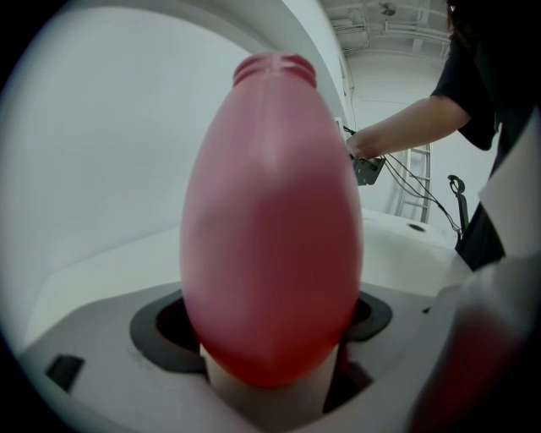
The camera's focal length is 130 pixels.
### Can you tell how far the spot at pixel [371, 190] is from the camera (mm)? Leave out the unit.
1300

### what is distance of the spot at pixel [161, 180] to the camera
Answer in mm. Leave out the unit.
217

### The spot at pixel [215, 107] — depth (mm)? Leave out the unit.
254

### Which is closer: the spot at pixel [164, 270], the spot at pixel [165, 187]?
spot at pixel [164, 270]

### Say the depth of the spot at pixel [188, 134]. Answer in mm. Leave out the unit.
230

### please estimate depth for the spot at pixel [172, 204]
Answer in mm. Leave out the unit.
250

